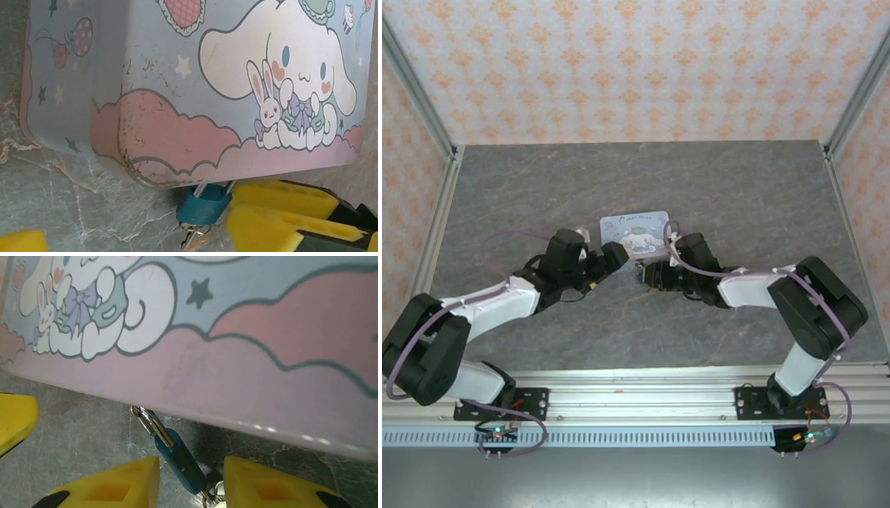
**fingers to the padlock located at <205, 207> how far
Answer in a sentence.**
The separation between the fingertips and the padlock located at <205, 207> measures 0.081m.

